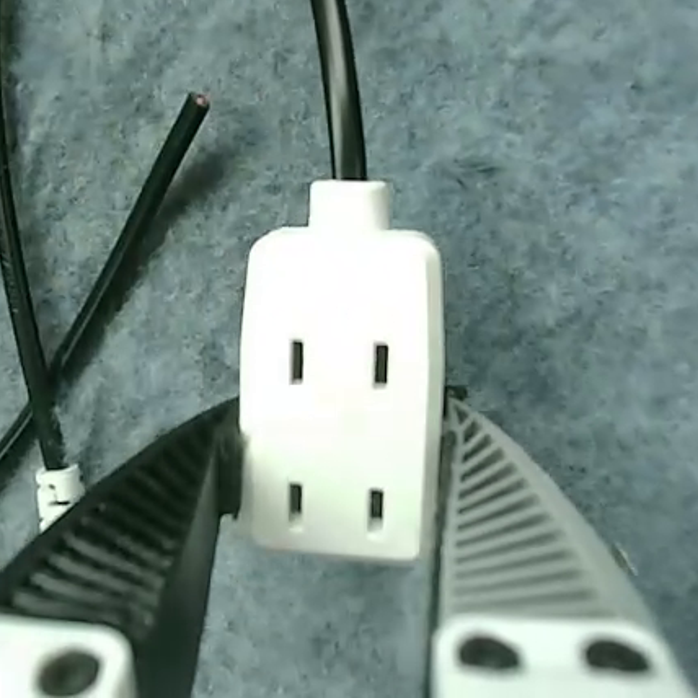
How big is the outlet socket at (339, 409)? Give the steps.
Real span ≈ 5.5 cm
Opposite edges: (335, 552), (348, 181)
Span in pixels = √((348 − 335)² + (552 − 181)²) = 371 px
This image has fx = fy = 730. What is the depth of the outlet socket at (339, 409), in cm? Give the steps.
Distance from the camera = focal length × real span ÷ span in pixels = 730 × 5.5 ÷ 371 = 10.8 cm
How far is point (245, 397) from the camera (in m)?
0.11
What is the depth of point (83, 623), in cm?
7.8
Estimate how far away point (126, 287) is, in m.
0.15
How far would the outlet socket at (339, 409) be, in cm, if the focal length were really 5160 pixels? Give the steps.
Distance from the camera = focal length × real span ÷ span in pixels = 5160 × 5.5 ÷ 371 = 76.5 cm
